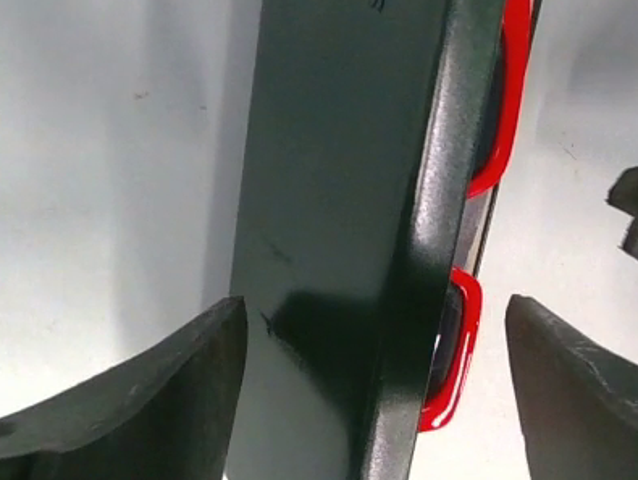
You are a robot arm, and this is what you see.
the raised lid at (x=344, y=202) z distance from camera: 12.1 cm
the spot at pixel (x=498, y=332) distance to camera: 23.1 cm
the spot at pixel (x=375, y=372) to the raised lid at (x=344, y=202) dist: 3.2 cm
